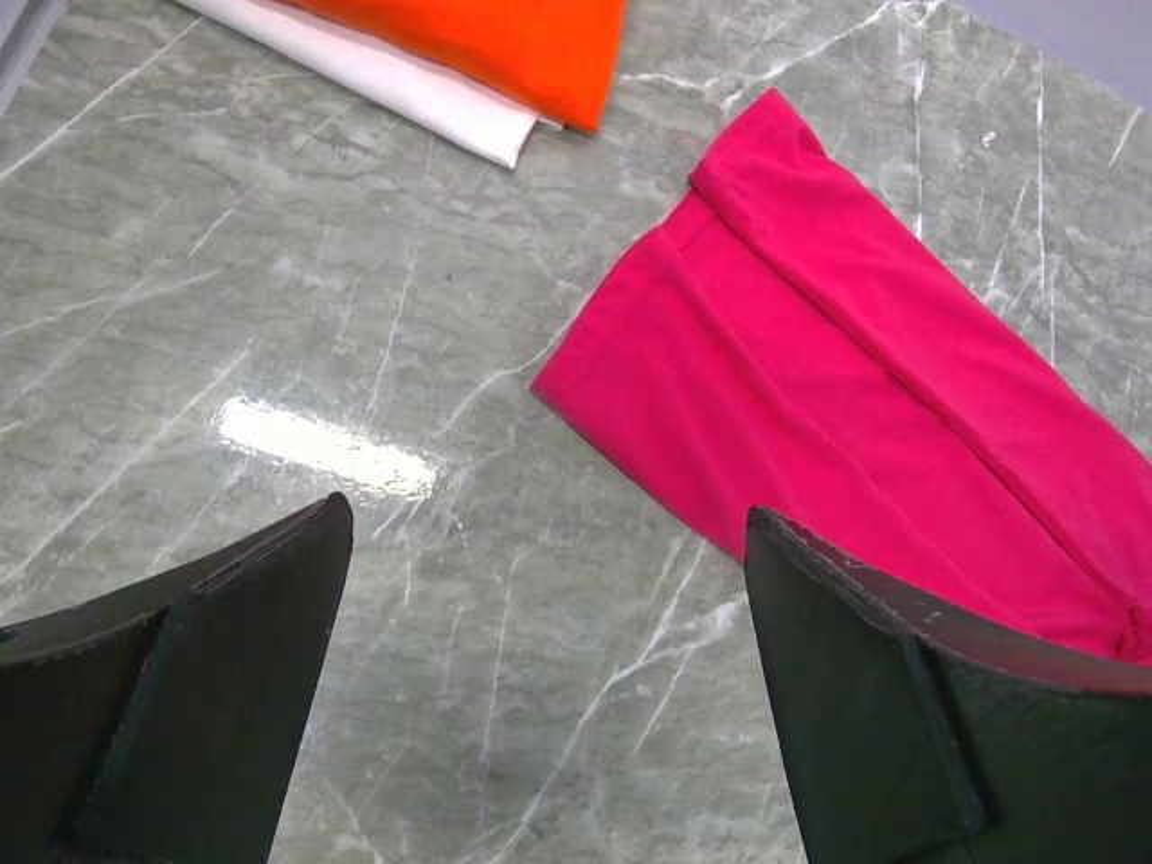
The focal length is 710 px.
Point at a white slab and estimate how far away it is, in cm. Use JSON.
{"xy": [423, 92], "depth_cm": 34.7}
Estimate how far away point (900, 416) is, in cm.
40.2
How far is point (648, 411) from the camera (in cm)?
36.0
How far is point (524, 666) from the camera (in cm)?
33.0
